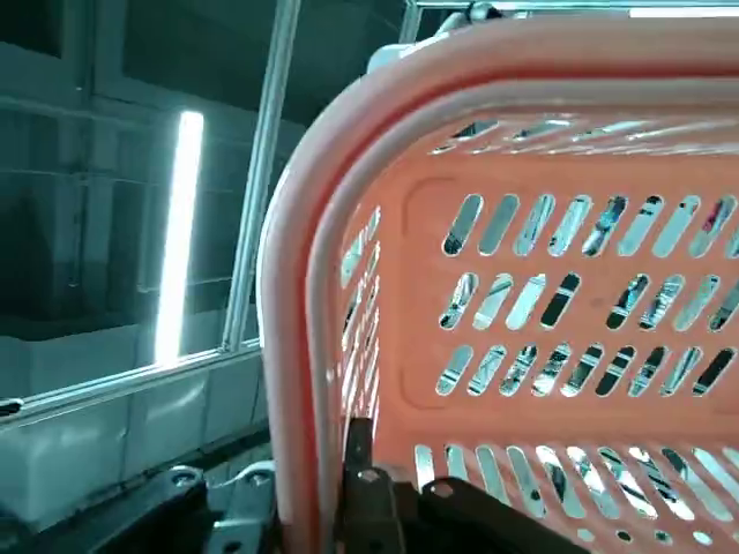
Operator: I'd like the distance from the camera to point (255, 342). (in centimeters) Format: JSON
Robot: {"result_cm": 137.5}
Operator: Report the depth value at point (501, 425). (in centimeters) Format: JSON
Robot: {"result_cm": 25.8}
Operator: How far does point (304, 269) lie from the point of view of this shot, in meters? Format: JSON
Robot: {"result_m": 0.088}
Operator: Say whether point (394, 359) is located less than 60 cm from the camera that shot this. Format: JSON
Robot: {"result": true}
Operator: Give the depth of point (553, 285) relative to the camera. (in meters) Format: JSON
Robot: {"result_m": 0.239}
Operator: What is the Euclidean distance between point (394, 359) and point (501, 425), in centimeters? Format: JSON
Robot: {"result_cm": 7.5}
